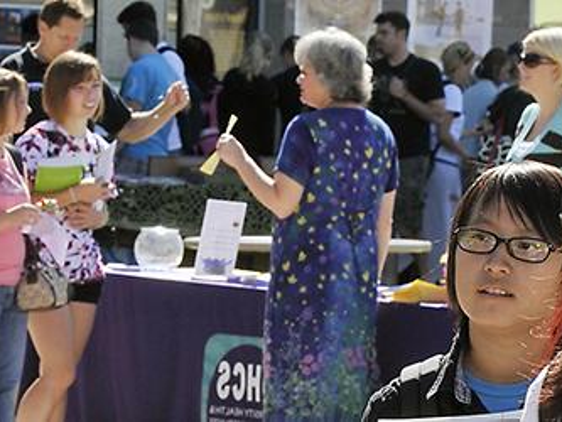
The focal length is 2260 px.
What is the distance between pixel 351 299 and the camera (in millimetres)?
7533

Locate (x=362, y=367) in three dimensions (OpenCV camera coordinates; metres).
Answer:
(0.27, 0.52, 7.57)

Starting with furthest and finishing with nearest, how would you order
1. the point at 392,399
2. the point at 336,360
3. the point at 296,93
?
the point at 296,93 > the point at 336,360 > the point at 392,399

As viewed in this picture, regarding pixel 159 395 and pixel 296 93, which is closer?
pixel 159 395

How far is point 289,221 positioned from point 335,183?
8.2 inches

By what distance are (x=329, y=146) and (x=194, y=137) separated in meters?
6.21

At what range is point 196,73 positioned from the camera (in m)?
14.1

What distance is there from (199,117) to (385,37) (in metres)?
1.22

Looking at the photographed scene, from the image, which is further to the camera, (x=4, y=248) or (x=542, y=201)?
(x=4, y=248)

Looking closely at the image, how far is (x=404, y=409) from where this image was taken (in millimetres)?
4392

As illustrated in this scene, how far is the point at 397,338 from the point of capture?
7709 millimetres

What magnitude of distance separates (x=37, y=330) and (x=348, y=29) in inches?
259

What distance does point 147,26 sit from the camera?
12682 millimetres

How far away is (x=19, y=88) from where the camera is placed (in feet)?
25.8

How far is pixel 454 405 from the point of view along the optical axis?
4371 millimetres

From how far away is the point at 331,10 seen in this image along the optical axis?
14355mm

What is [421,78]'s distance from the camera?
1376 centimetres

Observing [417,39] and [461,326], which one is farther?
[417,39]

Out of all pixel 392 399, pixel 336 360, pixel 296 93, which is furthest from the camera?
pixel 296 93

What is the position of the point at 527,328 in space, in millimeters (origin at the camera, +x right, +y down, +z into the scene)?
(505, 241, 4624)

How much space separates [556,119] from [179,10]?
702 cm

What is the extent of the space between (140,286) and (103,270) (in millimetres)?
356

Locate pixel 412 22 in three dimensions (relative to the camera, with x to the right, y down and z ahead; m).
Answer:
(0.84, -1.20, 14.37)
